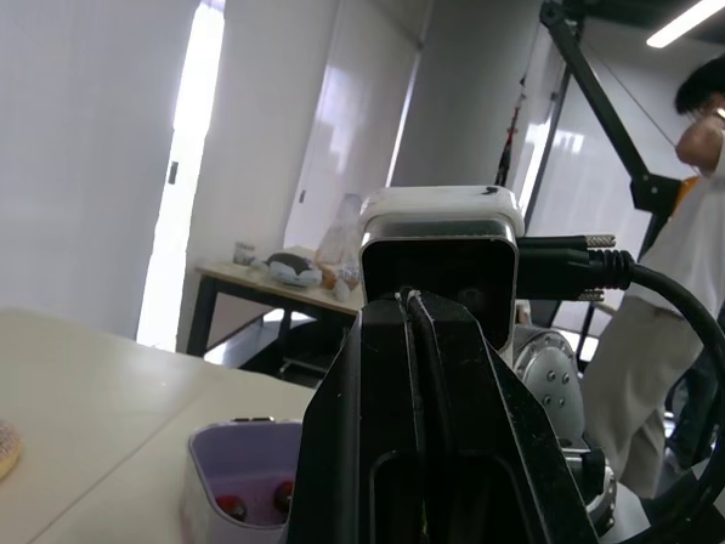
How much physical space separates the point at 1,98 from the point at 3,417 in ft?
1.907

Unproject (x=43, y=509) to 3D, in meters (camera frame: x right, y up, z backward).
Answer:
(-0.263, -0.196, -0.388)

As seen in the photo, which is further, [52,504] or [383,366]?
[52,504]

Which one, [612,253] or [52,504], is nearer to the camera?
[612,253]

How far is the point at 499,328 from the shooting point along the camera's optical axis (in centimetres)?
13.8

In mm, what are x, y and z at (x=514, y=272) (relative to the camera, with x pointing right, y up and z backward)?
(41, 0, -131)

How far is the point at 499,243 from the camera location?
0.126 m

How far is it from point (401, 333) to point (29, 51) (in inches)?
40.27

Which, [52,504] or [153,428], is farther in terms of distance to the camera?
[153,428]

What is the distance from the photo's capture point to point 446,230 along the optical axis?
0.414 feet

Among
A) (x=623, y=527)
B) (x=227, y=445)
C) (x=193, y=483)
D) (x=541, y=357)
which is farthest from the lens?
(x=227, y=445)

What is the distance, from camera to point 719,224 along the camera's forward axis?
1210 millimetres

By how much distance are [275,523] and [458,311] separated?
0.408 metres

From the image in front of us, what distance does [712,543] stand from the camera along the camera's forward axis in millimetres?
250

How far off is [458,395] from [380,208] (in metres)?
0.079

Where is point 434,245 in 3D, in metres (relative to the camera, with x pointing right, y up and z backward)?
(0.019, 0.007, -0.127)

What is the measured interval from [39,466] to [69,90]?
0.759m

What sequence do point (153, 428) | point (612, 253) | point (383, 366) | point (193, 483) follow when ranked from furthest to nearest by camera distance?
point (153, 428) → point (193, 483) → point (612, 253) → point (383, 366)

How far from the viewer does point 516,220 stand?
133mm

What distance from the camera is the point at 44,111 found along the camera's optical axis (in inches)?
33.99

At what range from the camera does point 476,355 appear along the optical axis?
6.8 cm

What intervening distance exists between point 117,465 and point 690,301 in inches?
19.81

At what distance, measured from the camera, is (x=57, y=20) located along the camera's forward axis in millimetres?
852
